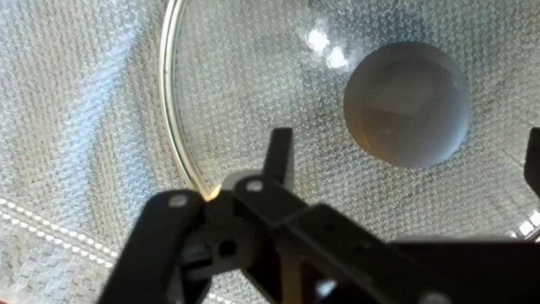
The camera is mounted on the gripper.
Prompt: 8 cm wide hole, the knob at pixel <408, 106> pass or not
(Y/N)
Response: Y

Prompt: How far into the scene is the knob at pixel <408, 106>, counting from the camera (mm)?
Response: I'd estimate 195 mm.

